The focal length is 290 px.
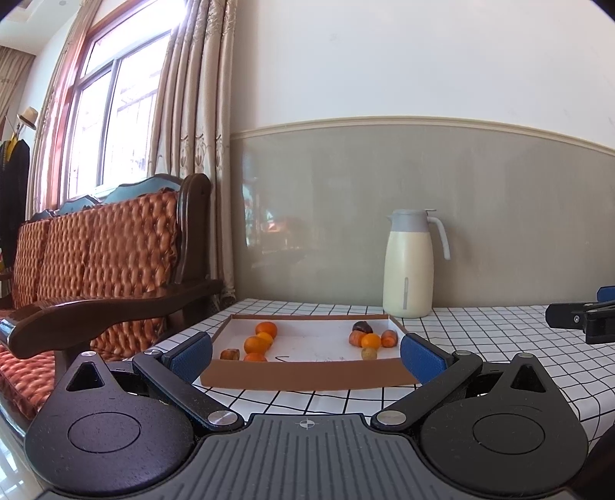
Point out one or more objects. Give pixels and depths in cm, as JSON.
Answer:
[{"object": "shallow brown cardboard box", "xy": [308, 375], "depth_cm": 37.2}, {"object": "cream thermos jug", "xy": [409, 265], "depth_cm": 67.7}, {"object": "dark fruit", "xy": [362, 327], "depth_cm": 54.4}, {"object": "wooden sofa", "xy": [100, 262], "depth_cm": 85.2}]

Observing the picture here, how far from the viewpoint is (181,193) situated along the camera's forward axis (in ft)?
2.591

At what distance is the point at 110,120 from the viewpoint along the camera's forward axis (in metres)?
1.231

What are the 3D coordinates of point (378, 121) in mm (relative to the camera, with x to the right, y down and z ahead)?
(219, -445, 791)

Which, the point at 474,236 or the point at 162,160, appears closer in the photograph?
the point at 474,236

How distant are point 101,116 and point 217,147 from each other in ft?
3.996

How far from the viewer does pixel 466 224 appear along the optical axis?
75.8cm

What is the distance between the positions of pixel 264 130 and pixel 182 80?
1.345ft

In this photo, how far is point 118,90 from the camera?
1.212m

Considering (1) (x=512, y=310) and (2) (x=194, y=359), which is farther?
(1) (x=512, y=310)

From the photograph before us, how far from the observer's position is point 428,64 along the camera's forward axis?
73.3cm

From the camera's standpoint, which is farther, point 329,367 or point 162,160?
point 162,160

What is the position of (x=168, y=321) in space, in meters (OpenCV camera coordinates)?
(-0.398, 0.162, 0.749)

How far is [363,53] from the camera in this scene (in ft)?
2.574

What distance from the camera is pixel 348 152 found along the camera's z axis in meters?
0.828

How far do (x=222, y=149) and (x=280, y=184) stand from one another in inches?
9.09

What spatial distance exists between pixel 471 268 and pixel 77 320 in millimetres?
973

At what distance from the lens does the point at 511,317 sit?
24.46 inches
